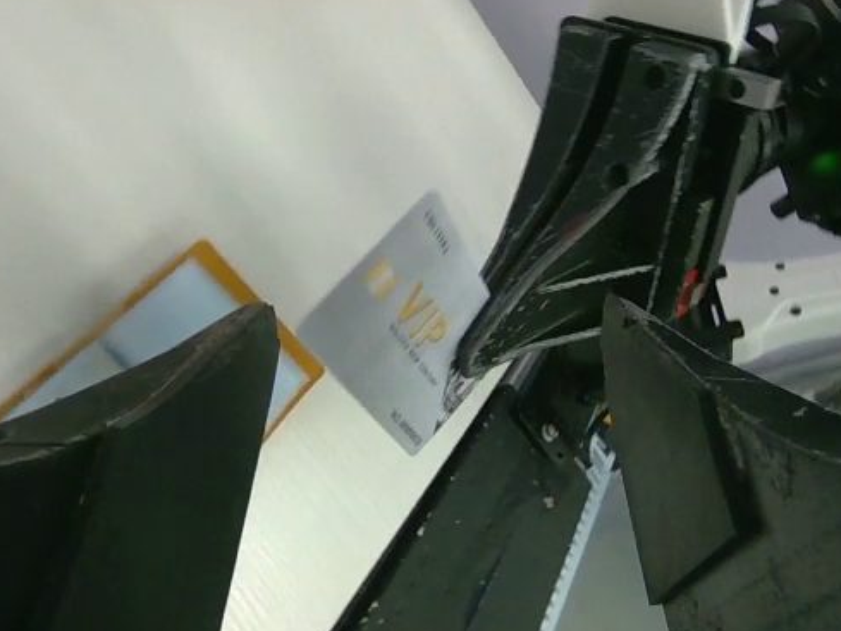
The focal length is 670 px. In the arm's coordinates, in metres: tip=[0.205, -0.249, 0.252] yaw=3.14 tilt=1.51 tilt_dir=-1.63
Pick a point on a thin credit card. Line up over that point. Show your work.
Thin credit card: at (386, 330)
Spot straight below the gripper: (321, 377)
Error right in the picture ≈ 0.016 m
Error up in the picture ≈ 0.017 m
Picture right, in the arm's axes = (cos(yaw), sin(yaw)) = (cos(3.14), sin(3.14)) = (-1.000, 0.002)
Picture up, in the arm's axes = (-sin(yaw), cos(yaw)) = (-0.002, -1.000)
Move = error right * picture right + error up * picture up = 0.016 * (-1.000, 0.002) + 0.017 * (-0.002, -1.000) = (-0.016, -0.017) m
New position = tip + move = (0.205, -0.249) + (-0.016, -0.017) = (0.189, -0.266) m
Distance to move = sqrt((-0.016)^2 + (-0.017)^2) = 0.023 m
Lined up before the move (within 0.02 m)? 0.023 >= 0.02, so no
